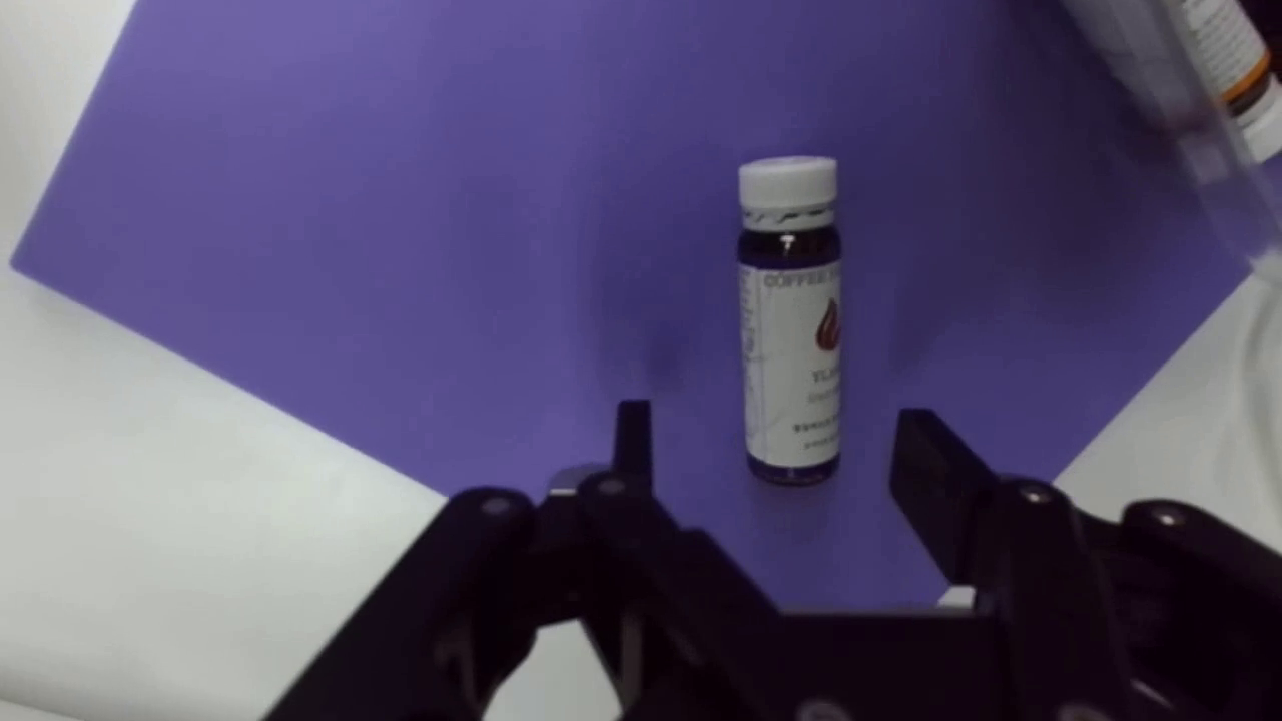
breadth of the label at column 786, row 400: 0.023 m
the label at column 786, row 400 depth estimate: 0.181 m
